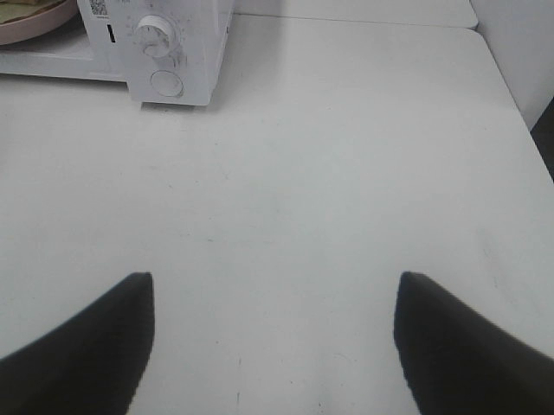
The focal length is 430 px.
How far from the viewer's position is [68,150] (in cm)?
48.7

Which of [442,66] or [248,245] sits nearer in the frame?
[248,245]

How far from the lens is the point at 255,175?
1.545 feet

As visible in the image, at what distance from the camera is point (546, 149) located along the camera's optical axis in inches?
22.19

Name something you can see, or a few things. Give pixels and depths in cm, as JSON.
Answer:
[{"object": "plate", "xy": [29, 22], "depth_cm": 49.9}]

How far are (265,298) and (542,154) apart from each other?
41.2cm

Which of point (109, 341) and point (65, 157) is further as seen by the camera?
point (65, 157)

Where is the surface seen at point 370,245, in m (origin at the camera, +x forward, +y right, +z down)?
(0.418, 0.091, 0.054)

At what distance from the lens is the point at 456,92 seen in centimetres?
58.2

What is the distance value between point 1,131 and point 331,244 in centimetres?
39.6

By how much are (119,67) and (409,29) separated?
443 mm

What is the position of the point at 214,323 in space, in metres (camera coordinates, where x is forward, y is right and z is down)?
(0.363, -0.052, 0.112)

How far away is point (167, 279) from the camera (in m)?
0.388

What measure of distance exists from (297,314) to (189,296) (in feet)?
0.313

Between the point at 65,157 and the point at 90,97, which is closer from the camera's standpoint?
the point at 65,157

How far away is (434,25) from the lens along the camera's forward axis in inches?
27.15

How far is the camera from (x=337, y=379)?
0.339 meters

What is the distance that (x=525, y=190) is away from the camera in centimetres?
47.5
